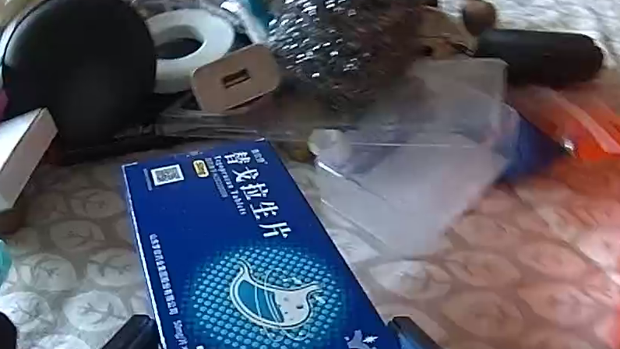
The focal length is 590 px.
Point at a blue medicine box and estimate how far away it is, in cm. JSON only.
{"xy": [273, 339], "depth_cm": 12.8}
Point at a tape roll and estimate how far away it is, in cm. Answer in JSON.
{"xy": [209, 29], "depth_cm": 32.4}
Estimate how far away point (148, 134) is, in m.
0.296
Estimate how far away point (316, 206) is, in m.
0.259
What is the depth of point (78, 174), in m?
0.290
